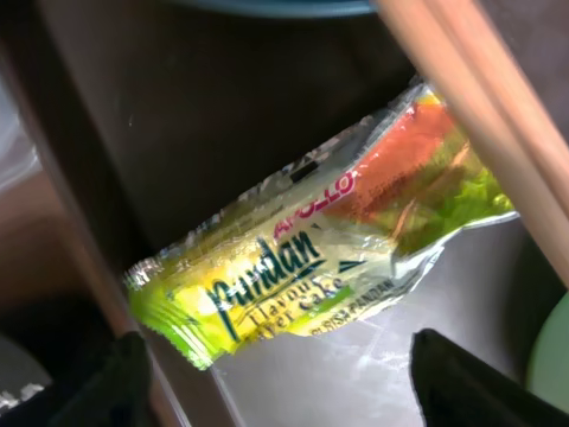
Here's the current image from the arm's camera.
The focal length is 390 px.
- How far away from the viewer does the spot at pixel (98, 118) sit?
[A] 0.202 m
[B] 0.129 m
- B
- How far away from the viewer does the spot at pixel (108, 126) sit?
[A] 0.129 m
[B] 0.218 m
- A
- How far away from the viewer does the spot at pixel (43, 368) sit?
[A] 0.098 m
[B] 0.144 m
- B
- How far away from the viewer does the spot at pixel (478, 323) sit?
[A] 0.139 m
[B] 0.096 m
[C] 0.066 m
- A
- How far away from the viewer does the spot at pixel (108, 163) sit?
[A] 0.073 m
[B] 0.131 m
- B
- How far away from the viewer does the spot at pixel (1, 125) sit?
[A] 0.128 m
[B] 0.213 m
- A
